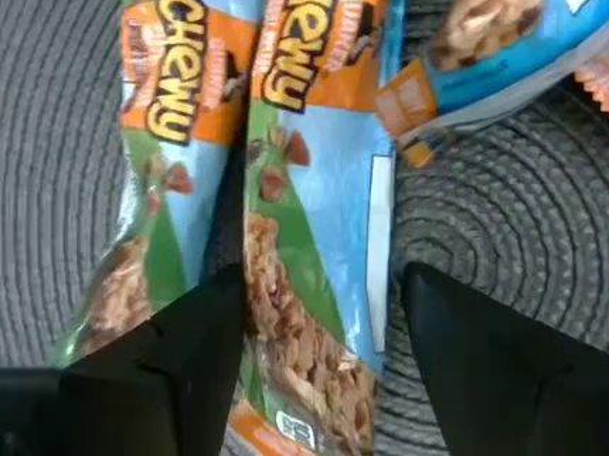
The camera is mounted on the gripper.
> whats the distance to the green-tan-orange bar at (312, 231) from the gripper fingers
(Unit: inches)
0.8
